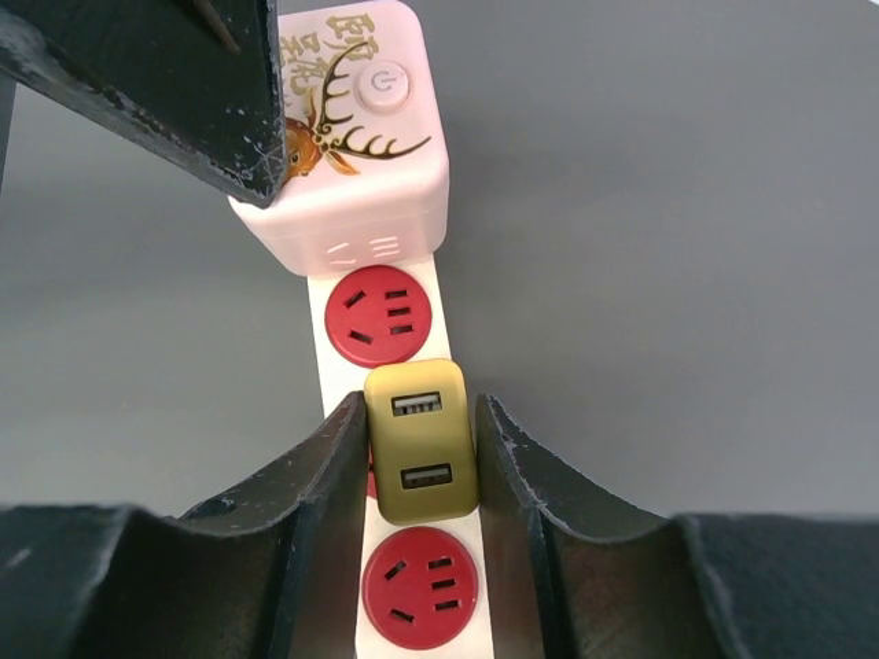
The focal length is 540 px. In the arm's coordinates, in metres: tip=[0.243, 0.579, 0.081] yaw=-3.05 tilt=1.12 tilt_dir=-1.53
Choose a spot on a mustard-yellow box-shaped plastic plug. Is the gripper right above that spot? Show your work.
Mustard-yellow box-shaped plastic plug: pixel (416, 398)
Spot straight below the gripper: (413, 423)
Error right in the image ~ -0.003 m
Error up in the image ~ 0.000 m
Image right, in the arm's axes = (cos(yaw), sin(yaw)) = (cos(-3.05), sin(-3.05)) = (-0.996, -0.091)
Image up, in the arm's axes = (-sin(yaw), cos(yaw)) = (0.091, -0.996)
Move = error right * image right + error up * image up = -0.003 * (-0.996, -0.091) + 0.000 * (0.091, -0.996) = (0.003, 0.000) m
New position = tip + move = (0.243, 0.579) + (0.003, 0.000) = (0.246, 0.579) m
Distance to move = sqrt(0.003**2 + 0.000**2) = 0.003 m
Lined up (within 0.02 m)? 0.003 < 0.02, so yes
